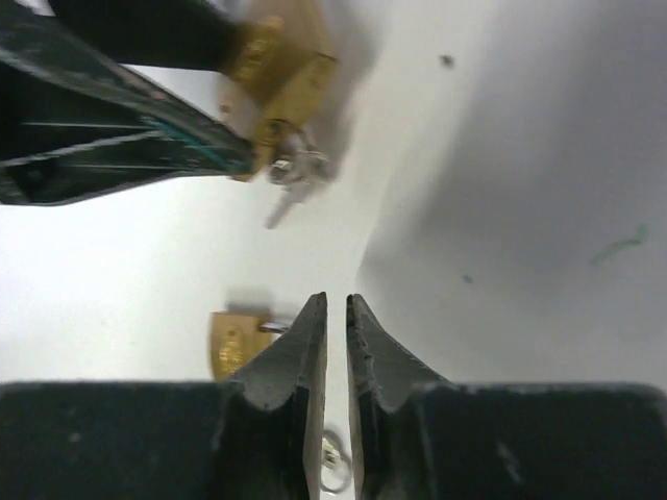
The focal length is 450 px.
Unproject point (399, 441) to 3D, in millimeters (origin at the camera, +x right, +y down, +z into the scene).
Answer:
(6, 19, 44)

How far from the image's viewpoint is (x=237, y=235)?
0.218 meters

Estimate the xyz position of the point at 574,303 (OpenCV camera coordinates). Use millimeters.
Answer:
(74, 16, 136)

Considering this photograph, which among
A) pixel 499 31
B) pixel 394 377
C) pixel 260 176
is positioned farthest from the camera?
pixel 260 176

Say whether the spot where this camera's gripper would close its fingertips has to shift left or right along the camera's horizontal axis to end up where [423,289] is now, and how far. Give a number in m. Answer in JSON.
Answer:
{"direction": "right", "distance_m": 0.032}

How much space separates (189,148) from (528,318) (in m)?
0.128

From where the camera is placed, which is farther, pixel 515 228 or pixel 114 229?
pixel 114 229

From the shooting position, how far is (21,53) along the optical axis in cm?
10.8

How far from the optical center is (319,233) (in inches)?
7.50

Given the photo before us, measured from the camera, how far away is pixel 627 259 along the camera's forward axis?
128 millimetres

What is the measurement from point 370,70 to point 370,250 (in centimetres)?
7.0

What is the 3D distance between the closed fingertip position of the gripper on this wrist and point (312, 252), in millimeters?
47

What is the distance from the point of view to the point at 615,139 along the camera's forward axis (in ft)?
0.421

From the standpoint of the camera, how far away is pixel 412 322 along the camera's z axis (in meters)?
0.168

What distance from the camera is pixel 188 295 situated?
0.242 m

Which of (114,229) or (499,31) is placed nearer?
(499,31)

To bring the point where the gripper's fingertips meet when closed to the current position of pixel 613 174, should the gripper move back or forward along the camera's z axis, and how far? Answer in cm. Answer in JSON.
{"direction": "back", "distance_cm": 2.0}

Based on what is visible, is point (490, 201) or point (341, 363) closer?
point (490, 201)

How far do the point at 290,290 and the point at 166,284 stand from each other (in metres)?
0.090

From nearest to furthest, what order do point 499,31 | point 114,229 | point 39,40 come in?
point 39,40 → point 499,31 → point 114,229

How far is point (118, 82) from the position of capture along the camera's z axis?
129 millimetres

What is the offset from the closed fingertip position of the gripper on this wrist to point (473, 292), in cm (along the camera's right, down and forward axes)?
(4.7, -0.3, 0.5)

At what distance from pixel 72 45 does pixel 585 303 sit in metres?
0.163

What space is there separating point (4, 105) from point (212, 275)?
4.61 inches

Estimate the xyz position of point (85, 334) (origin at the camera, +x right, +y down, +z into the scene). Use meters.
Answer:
(-0.168, 0.058, 0.306)

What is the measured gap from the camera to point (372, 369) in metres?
0.085

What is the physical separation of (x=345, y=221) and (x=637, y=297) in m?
0.103
